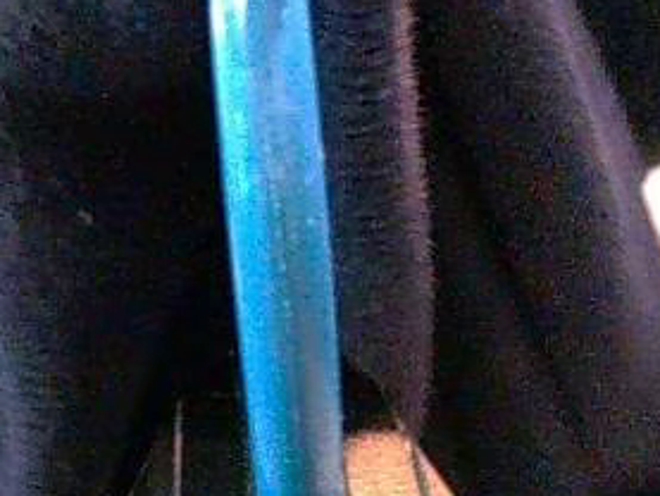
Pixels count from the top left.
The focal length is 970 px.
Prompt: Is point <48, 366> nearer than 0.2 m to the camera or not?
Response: yep

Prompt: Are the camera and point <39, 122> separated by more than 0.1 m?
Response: nope

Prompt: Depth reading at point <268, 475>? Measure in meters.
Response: 0.069 m

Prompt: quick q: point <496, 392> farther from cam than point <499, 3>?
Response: yep

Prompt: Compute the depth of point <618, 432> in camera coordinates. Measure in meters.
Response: 0.126 m

